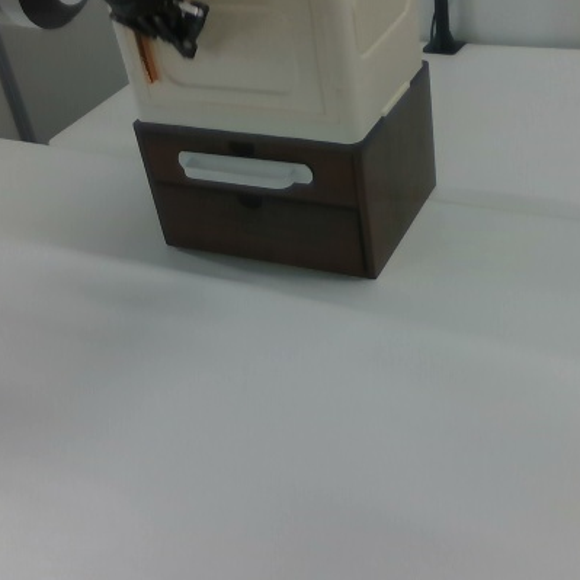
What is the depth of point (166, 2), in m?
0.98
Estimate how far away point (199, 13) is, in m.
1.00
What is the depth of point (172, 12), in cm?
99.8
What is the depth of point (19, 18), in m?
0.81
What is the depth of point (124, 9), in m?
0.96
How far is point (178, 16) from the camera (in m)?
1.01
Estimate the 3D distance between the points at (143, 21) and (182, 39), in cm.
5.7
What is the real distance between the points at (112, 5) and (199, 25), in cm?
10.0
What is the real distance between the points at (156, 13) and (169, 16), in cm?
1.5
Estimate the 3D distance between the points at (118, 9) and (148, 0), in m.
0.04
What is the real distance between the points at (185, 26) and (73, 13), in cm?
23.6
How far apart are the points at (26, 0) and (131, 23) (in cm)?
26.4
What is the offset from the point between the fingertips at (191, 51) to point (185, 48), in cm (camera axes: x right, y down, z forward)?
-0.3, 0.2, -2.6
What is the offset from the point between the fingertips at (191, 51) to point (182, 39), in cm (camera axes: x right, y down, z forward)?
-0.3, -0.4, -4.9
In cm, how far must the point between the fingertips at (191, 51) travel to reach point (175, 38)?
5.2
